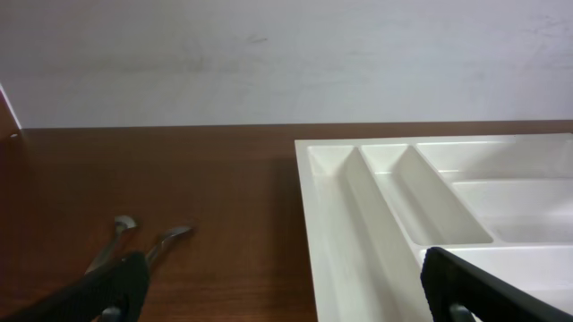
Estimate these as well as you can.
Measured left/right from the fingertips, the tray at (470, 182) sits 8.9 inches right.
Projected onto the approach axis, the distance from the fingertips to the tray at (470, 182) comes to 9.4 inches.
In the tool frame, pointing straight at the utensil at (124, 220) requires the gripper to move down.
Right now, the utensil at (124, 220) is 13.0 inches from the gripper tips.
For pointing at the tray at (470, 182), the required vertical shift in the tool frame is down.
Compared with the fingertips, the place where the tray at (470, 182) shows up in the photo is higher.
